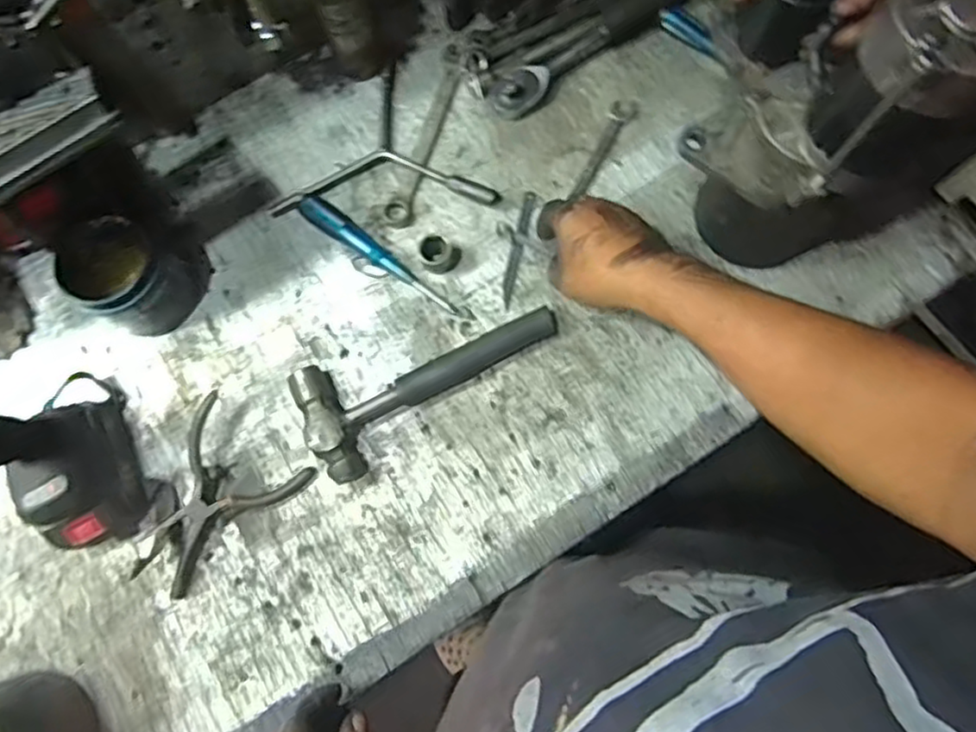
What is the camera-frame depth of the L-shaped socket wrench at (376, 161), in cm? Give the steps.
Edge pixels: (270, 208), (503, 199)
Actual size across the line of sight ≈ 23.7 cm
Size in the image = √((503 − 270)² + (208 − 199)²) = 233 px
Focal length ≈ 690 px
Distance from the camera = focal length × actual size ÷ size in the image = 690 × 23.7 ÷ 233 = 70.2 cm
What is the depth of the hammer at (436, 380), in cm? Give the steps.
Edge pixels: (292, 398), (559, 329)
Actual size across the line of sight ≈ 25.3 cm
Size in the image = √((559 − 292)² + (398 − 329)²) = 276 px
Distance from the camera = focal length × actual size ÷ size in the image = 690 × 25.3 ÷ 276 = 63.2 cm
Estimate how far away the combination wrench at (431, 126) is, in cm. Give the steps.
Edge pixels: (460, 56), (391, 228)
Actual size across the line of sight ≈ 19.5 cm
Size in the image = √((460 − 391)² + (228 − 56)²) = 185 px
Distance from the camera = focal length × actual size ÷ size in the image = 690 × 19.5 ÷ 185 = 72.7 cm
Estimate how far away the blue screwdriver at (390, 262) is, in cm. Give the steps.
Edge pixels: (301, 198), (463, 318)
Actual size across the line of sight ≈ 19.9 cm
Size in the image = √((463 − 301)² + (318 − 198)²) = 202 px
Distance from the camera = focal length × actual size ÷ size in the image = 690 × 19.9 ÷ 202 = 68.0 cm
